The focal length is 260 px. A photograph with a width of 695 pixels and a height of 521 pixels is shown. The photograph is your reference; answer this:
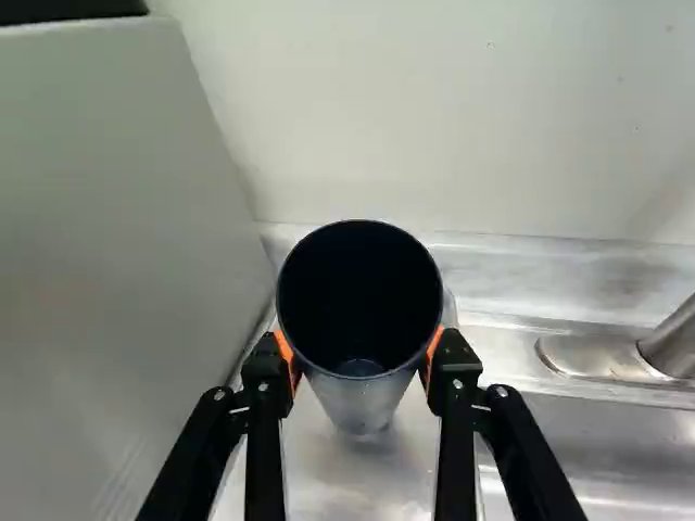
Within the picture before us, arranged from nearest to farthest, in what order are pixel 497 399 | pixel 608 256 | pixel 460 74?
pixel 497 399
pixel 460 74
pixel 608 256

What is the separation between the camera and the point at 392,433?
0.258 m

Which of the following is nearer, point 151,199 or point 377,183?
point 151,199

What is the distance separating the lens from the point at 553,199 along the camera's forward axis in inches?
11.68

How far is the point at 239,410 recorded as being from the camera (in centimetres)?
11.7

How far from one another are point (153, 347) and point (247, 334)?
129 mm

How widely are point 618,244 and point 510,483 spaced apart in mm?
354

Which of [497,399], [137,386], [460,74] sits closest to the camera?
[497,399]

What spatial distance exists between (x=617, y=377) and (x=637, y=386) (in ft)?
0.071

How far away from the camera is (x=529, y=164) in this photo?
0.909 ft

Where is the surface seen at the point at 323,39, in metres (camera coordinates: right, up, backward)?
(-0.032, 0.216, -0.239)

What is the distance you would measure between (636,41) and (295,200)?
0.365 m

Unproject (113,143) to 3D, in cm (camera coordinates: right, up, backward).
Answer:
(-15.0, 7.8, -15.6)

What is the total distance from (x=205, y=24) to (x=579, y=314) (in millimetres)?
553

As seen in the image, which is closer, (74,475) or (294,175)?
(74,475)

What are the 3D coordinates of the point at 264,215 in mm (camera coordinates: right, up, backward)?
(-139, 83, -388)

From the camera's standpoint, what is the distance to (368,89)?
0.260 m

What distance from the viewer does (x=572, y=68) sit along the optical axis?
219 millimetres

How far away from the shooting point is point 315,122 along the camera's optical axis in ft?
0.950

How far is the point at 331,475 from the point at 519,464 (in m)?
0.205

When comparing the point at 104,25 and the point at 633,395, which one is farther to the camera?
the point at 633,395

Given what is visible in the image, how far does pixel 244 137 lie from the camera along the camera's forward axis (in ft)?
1.038

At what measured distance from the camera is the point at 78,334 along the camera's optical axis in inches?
5.76
